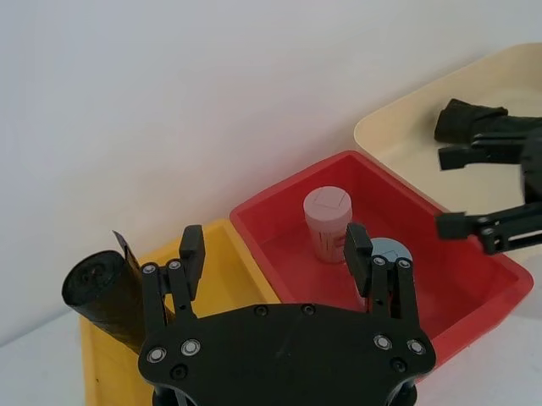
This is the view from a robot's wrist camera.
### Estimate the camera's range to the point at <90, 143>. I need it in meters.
~0.334 meters

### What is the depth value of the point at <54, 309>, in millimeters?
~426 millimeters

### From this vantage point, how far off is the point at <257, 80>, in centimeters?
~38.3 centimeters

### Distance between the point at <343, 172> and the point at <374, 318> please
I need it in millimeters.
~341 millimeters

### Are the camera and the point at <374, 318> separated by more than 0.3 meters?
no

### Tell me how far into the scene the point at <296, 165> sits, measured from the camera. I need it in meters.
~0.477 meters

